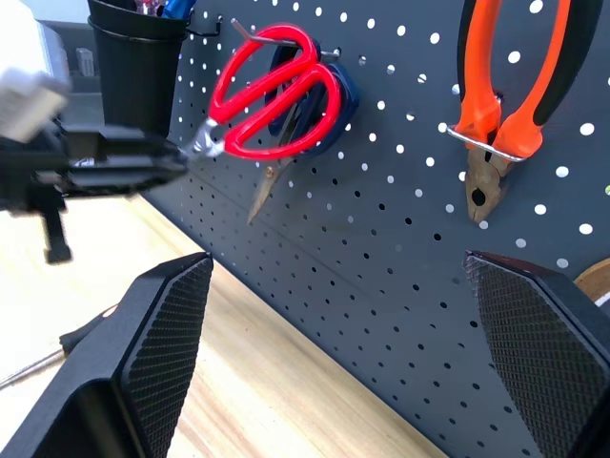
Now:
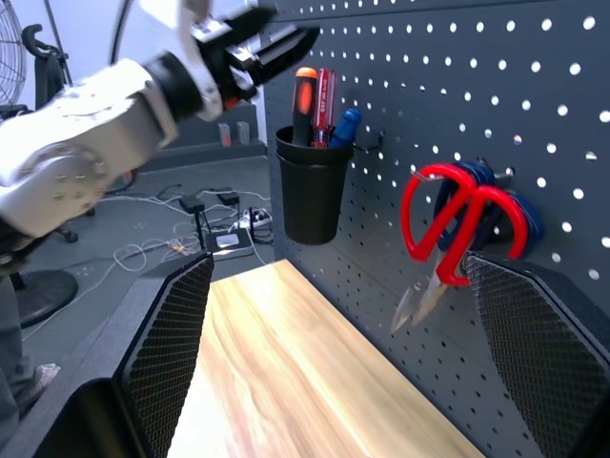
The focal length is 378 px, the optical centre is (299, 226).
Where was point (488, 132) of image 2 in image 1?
[319, 10]
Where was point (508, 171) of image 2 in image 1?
[335, 51]
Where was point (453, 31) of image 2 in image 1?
out of view
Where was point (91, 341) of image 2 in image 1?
on the gripper
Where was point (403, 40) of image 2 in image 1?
out of view
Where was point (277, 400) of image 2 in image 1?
hidden
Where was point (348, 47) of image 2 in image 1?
out of view
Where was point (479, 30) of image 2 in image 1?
out of view
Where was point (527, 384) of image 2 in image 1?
on the gripper
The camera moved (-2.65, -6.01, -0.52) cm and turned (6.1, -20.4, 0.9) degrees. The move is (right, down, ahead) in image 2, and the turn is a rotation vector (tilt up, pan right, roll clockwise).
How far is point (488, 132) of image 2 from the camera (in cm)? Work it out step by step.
In image 1: (319, 10)
Lens distortion: small
Corrected for the turn = (319, 10) rotated by (-6.1, 20.4, -0.9) degrees = (454, 44)
Shift in y = 44 - 132 = -88 px
Pixels from centre = 44 - 226 = -182 px
Depth = (focal length * move down - pixels from centre * move ahead) / shift = (378 * (-6.01) - (-182) * (-0.52)) / (-88) = (-2271.78 - 94.64) / (-88) = -2366.42 / (-88) = 26.9 cm
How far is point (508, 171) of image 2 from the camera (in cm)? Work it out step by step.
In image 1: (335, 51)
Lens distortion: small
Corrected for the turn = (335, 51) rotated by (-6.1, 20.4, -0.9) degrees = (474, 82)
Shift in y = 82 - 171 = -89 px
Pixels from centre = 82 - 226 = -144 px
Depth = (focal length * move down - pixels from centre * move ahead) / shift = (378 * (-6.01) - (-144) * (-0.52)) / (-89) = (-2271.78 - 74.88) / (-89) = -2346.66 / (-89) = 26.4 cm
